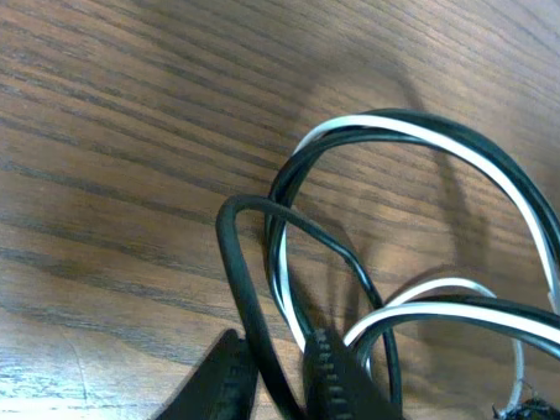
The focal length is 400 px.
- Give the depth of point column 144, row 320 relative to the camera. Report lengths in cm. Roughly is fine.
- ~13 centimeters
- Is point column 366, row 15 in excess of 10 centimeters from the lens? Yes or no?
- yes
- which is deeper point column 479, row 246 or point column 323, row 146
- point column 479, row 246
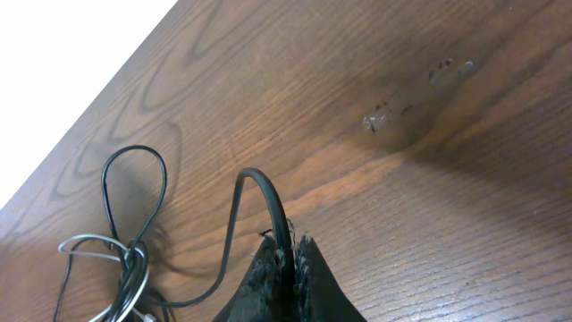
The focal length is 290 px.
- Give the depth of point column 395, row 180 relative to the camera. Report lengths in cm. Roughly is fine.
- ~21 centimeters
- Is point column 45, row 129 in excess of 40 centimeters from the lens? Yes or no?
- yes
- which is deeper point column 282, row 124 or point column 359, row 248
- point column 282, row 124
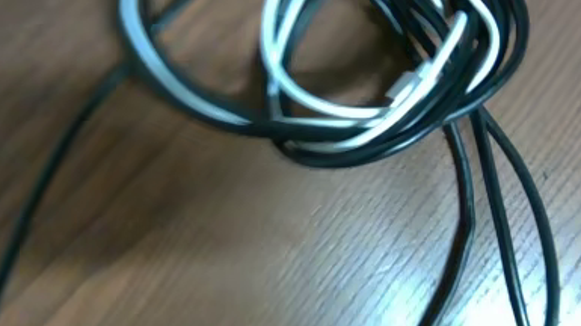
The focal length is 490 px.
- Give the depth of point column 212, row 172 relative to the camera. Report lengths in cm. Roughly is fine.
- ~20 centimeters
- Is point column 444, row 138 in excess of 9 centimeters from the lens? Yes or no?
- yes
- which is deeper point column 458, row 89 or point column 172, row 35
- point column 172, row 35
